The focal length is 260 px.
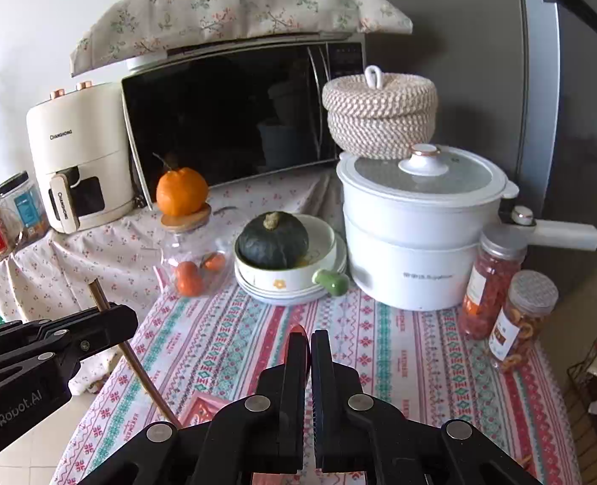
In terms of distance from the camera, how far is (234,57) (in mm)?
473

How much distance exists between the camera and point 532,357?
30.9 centimetres

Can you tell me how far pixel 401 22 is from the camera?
46.0 centimetres

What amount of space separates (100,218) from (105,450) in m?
0.47

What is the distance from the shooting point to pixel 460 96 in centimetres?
54.9

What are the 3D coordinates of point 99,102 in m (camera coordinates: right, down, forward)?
(-0.403, -0.286, 0.489)

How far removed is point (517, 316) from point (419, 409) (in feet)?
0.49

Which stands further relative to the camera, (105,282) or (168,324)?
(105,282)

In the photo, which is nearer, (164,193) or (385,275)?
(385,275)

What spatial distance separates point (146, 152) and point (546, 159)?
71.0cm

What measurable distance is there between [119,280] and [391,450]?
28.39 inches

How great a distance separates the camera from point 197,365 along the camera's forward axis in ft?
1.24

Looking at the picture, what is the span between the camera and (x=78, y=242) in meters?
0.56

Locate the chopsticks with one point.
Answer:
(137, 366)

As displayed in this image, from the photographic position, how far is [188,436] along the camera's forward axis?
0.07m

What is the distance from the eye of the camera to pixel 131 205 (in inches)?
24.51

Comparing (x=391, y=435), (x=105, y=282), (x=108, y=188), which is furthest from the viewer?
(x=105, y=282)

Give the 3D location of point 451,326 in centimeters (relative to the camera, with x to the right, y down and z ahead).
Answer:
(21.4, 11.6, 39.0)
